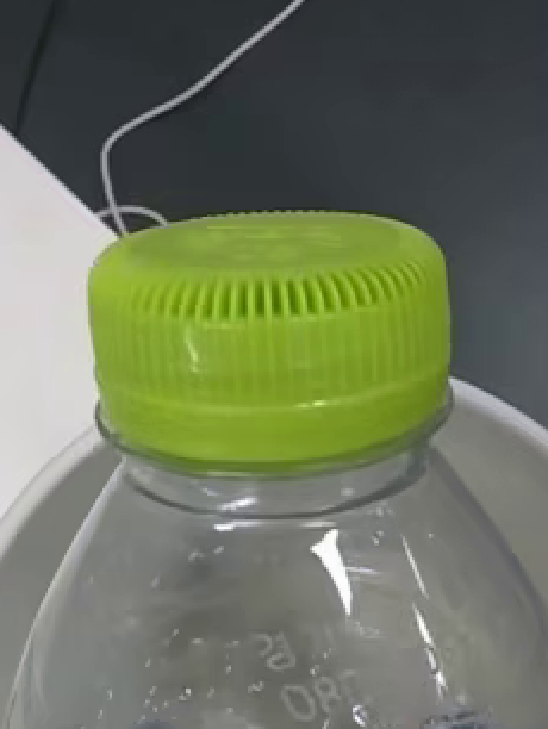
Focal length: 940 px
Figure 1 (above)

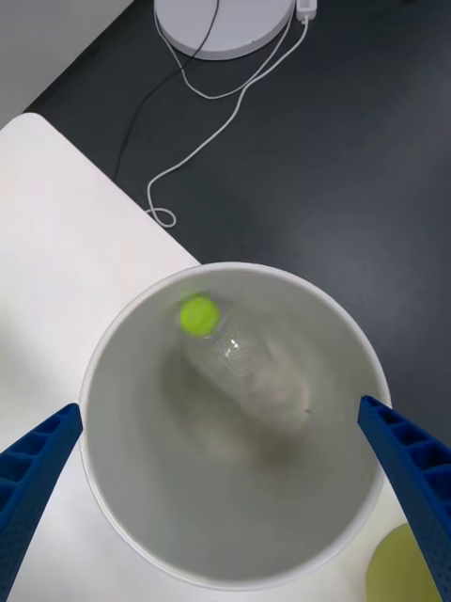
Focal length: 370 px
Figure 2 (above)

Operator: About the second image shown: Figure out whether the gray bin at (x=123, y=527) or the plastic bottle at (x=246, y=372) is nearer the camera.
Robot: gray bin
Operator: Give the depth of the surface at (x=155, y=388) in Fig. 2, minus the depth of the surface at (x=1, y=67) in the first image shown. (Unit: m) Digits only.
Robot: -1.12
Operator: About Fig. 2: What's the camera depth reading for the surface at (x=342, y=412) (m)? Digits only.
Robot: 0.30
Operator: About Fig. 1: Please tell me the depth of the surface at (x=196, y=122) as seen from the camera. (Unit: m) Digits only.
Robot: 1.40
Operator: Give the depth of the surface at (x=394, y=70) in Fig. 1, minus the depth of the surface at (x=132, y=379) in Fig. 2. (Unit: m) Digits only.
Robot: 1.06
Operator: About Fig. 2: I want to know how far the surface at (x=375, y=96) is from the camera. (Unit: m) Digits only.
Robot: 1.33
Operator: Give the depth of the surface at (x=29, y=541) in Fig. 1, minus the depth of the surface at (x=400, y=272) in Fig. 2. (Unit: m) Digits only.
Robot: -0.89
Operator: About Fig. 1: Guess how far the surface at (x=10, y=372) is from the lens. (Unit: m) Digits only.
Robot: 0.54
